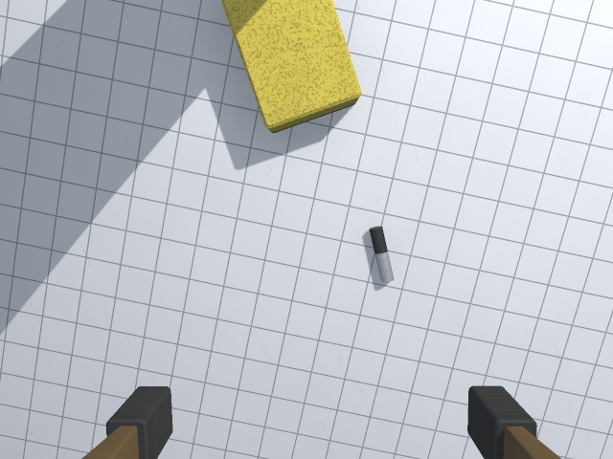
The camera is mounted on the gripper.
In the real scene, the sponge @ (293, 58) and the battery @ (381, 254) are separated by 16 centimetres, point to point.
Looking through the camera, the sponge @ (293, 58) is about 29 centimetres away.
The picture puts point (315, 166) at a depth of 33 centimetres.
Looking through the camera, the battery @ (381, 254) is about 33 centimetres away.
